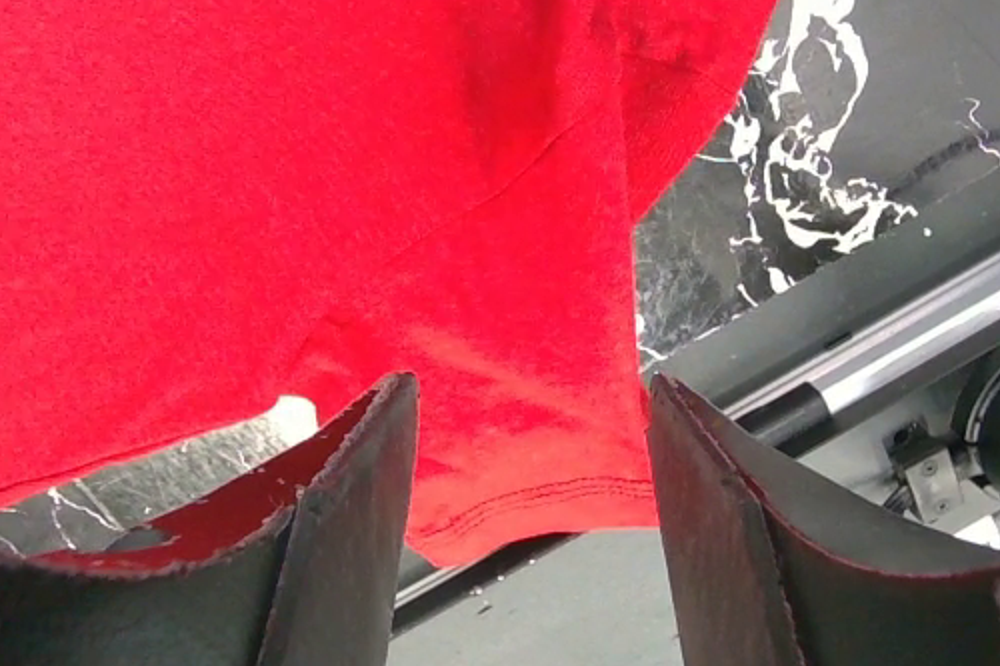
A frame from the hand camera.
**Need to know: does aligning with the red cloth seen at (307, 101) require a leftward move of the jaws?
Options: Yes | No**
Yes

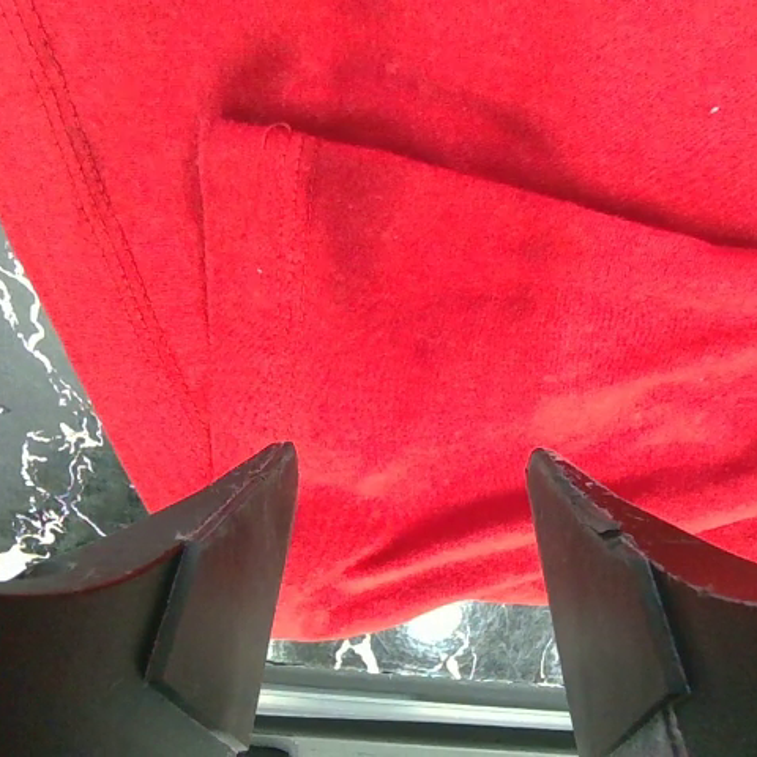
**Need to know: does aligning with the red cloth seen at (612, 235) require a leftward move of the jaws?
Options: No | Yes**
No

